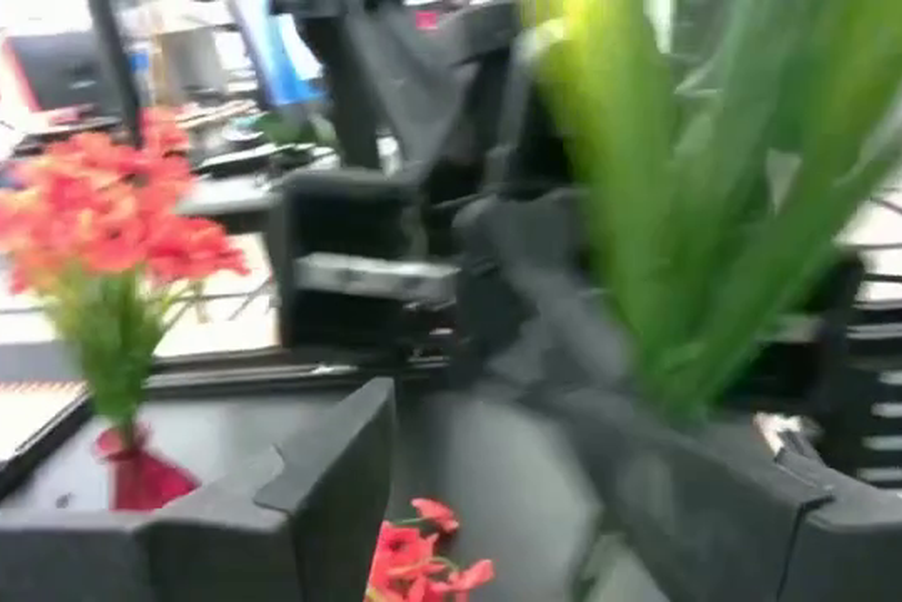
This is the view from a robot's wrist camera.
- Please estimate how far the red vase at [149, 482] lies ahead of the gripper tips along its pointing axis.
- 24.5 cm
- Can you confirm the red vase at [149, 482] lies to the right of the end effector?
- no
- Is it an upward or downward move in the gripper's image to point at the red vase at [149, 482]?
- down
